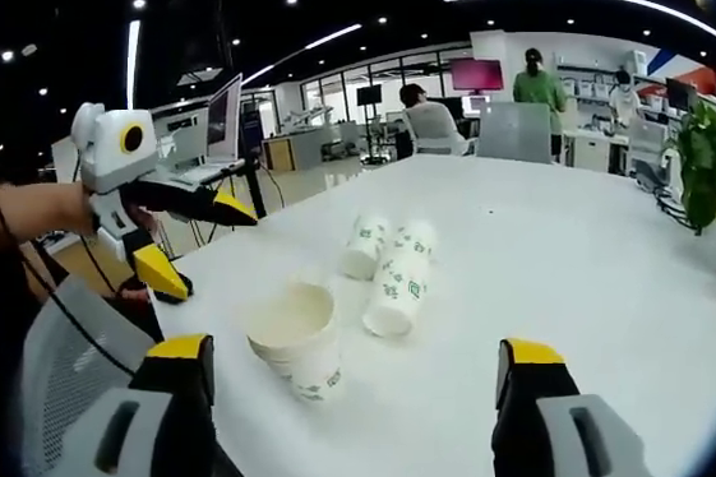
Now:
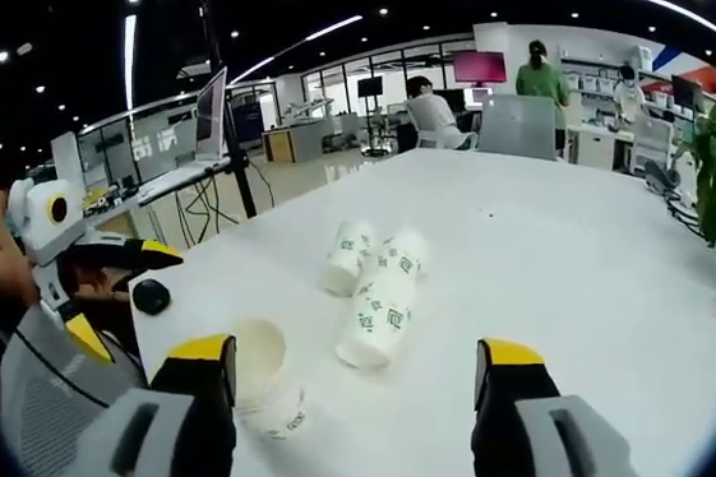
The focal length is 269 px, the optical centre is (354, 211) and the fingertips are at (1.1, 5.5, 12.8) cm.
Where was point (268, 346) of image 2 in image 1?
[313, 304]
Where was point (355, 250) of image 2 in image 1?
[373, 238]
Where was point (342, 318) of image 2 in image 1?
[364, 296]
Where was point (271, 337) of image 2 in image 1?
[317, 296]
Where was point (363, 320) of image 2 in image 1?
[387, 290]
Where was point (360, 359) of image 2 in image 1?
[385, 327]
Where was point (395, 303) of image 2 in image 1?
[414, 277]
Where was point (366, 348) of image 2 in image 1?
[394, 313]
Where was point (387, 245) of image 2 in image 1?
[401, 232]
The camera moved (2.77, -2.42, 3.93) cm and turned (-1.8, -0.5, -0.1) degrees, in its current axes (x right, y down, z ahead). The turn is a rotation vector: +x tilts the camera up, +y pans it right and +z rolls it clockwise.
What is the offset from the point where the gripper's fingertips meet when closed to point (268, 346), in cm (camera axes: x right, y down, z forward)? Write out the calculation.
Same point in image 1: (313, 304)
Lens distortion: too large to triangulate
Depth: about 14.5 cm
Right of the camera: about -5.3 cm
Down from the camera: about 8.3 cm
From the fingertips = (right, down, depth) - fingertips = (-5.3, 8.3, 14.5) - (1.1, 5.5, 12.8) = (-6.4, 2.8, 1.7) cm
Between the fingers? no
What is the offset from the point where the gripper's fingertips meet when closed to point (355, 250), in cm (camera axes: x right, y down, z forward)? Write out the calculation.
Same point in image 1: (373, 238)
Lens distortion: small
Without the rotation = (373, 238) rotated by (1.8, 0.5, 0.1) degrees = (375, 230)
Parallax in x = 375 - 355 = 20 px
Pixels from centre = 375 - 354 = 21 px
Depth = (focal length * move right - pixels from centre * move ahead) / parallax = (269 * 2.77 - 21 * 3.93) / 20 = (745.13 - 82.53) / 20 = 662.6 / 20 = 33.1 cm
Right of the camera = (x - centre x) * depth / focal length = (355 - 354) * 33.1 / 269 = 0.1 cm
Down from the camera = (y - centre y) * depth / focal length = (250 - 211) * 33.1 / 269 = 4.8 cm
From the fingertips = (right, down, depth) - fingertips = (0.1, 4.8, 33.1) - (1.1, 5.5, 12.8) = (-1.0, -0.7, 20.3) cm
Between the fingers? no
